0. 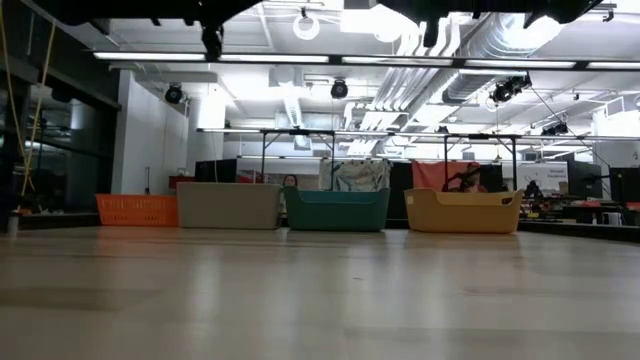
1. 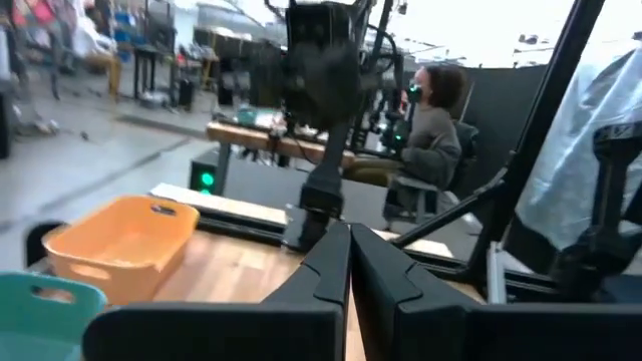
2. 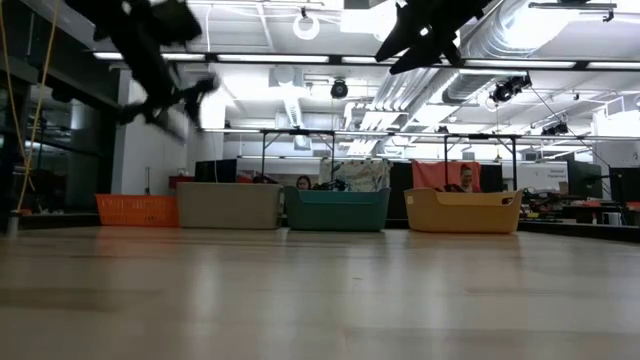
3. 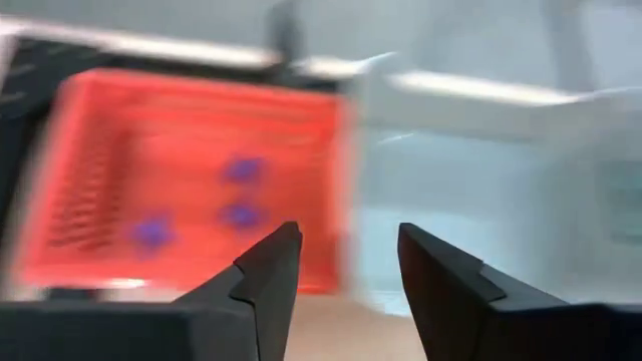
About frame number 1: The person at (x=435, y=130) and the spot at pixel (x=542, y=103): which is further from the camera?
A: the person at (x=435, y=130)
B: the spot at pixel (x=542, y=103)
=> A
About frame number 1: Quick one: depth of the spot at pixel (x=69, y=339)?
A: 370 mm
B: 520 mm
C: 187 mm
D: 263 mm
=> A
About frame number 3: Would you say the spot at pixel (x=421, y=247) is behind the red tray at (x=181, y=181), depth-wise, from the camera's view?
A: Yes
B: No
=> B
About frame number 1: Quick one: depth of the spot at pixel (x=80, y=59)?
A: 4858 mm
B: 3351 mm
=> A
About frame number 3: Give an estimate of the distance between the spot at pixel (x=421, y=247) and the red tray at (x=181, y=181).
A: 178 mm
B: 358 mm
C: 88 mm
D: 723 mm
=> A
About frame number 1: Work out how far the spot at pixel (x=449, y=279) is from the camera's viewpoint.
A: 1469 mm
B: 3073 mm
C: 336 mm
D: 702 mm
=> D
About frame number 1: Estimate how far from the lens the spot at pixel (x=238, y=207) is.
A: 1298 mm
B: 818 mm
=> B
